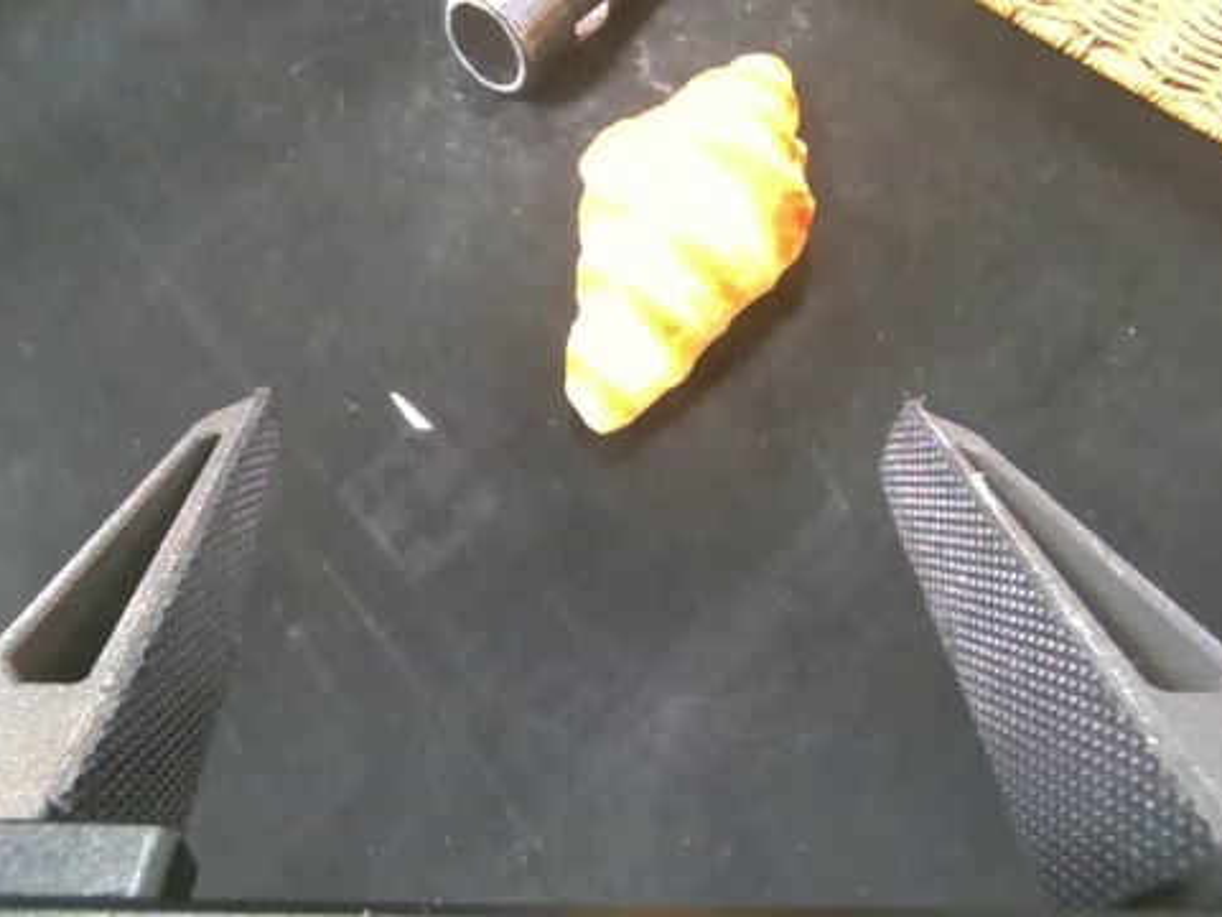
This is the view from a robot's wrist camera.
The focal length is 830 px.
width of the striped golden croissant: 8.0 centimeters
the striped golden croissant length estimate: 11.8 centimeters
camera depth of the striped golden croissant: 27.6 centimeters
